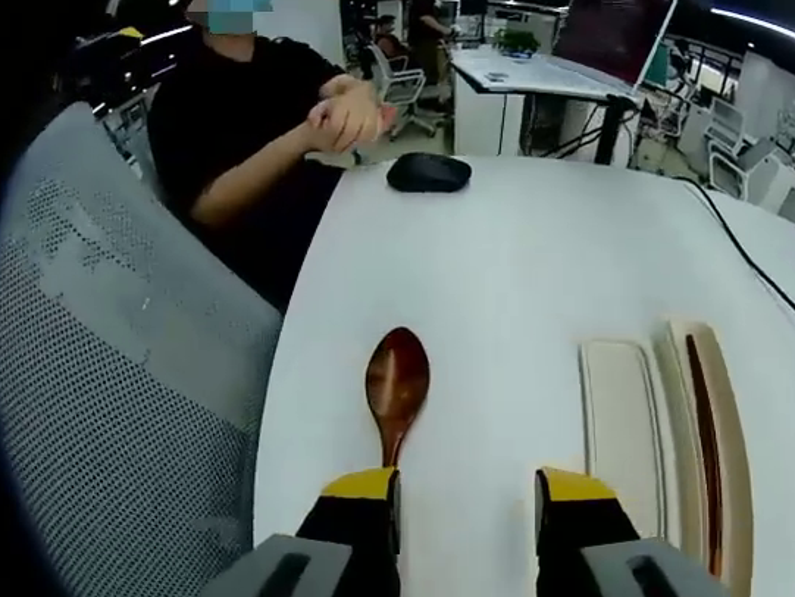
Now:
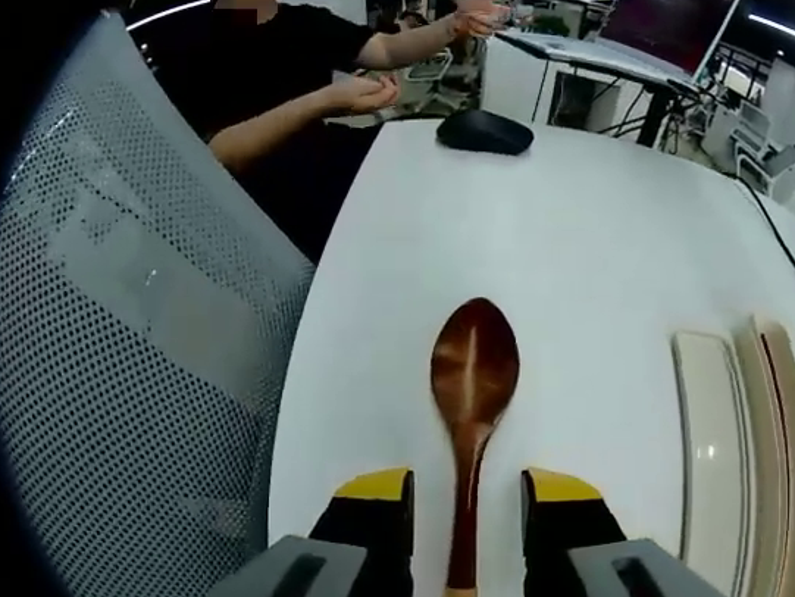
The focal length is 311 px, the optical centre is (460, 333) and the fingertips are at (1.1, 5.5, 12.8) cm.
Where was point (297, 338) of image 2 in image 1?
[273, 366]
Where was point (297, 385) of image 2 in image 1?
[270, 405]
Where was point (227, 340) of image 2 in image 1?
[217, 372]
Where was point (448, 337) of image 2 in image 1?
[377, 358]
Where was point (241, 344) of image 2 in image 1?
[228, 375]
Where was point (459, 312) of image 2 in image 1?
[385, 339]
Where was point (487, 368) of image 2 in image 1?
[405, 382]
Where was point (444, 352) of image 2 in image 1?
[374, 369]
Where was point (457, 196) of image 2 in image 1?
[401, 235]
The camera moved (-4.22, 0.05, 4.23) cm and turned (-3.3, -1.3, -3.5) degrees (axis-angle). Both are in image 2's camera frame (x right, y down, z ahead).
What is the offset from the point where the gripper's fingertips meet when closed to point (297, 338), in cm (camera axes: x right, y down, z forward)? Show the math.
Same point in image 1: (273, 366)
Lens distortion: too large to triangulate
Estimated depth: about 15.6 cm
Right of the camera: about -9.0 cm
Down from the camera: about 0.3 cm
From the fingertips = (right, down, depth) - fingertips = (-9.0, 0.3, 15.6) - (1.1, 5.5, 12.8) = (-10.1, -5.2, 2.8) cm
If I closed now, would that point be between the fingertips? no
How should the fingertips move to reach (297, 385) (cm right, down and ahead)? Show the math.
Same point in image 1: (270, 405)
Lens distortion: too large to triangulate
Estimated depth: about 14.1 cm
Right of the camera: about -8.3 cm
Down from the camera: about 2.7 cm
From the fingertips = (right, down, depth) - fingertips = (-8.3, 2.7, 14.1) - (1.1, 5.5, 12.8) = (-9.4, -2.8, 1.3) cm
If I closed now, would that point be between the fingertips? no
